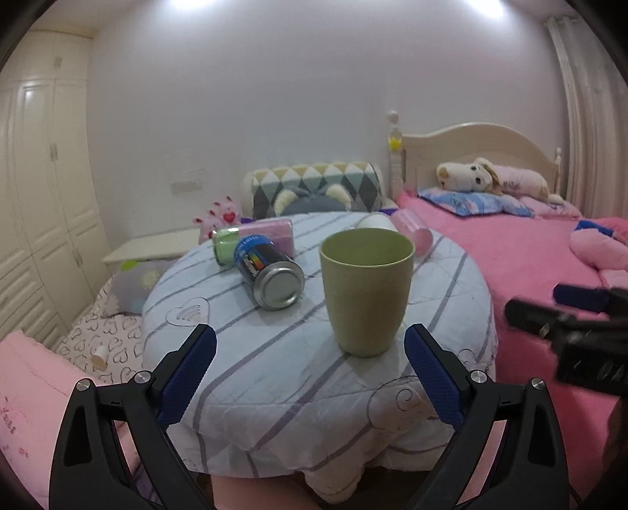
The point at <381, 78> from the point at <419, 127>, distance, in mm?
Straight line: 366 millimetres.
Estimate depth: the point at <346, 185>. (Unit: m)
Maybe 1.156 metres.
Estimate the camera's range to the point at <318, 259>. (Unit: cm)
It's about 39.4 centimetres away.
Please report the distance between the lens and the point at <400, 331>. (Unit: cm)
It's roughly 22.6 centimetres from the lens.
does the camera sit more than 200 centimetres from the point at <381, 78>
No.
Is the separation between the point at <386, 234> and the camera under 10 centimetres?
No.
